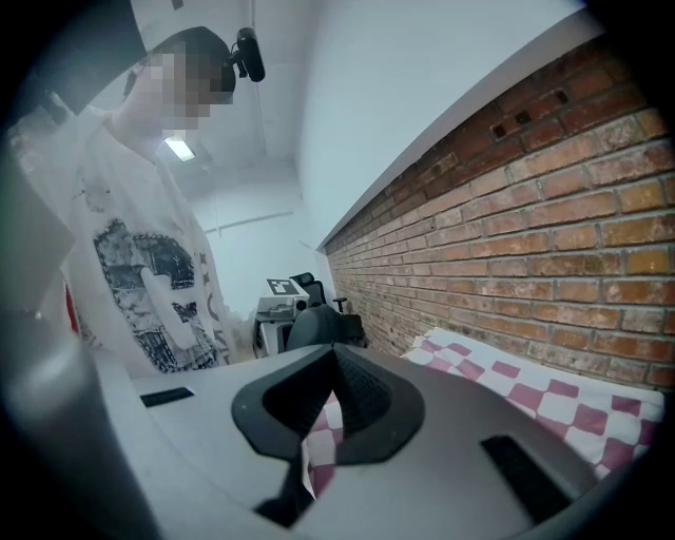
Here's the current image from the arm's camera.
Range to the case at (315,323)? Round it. 5in
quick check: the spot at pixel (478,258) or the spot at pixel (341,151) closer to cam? the spot at pixel (478,258)
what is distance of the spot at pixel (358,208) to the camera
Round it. 37in
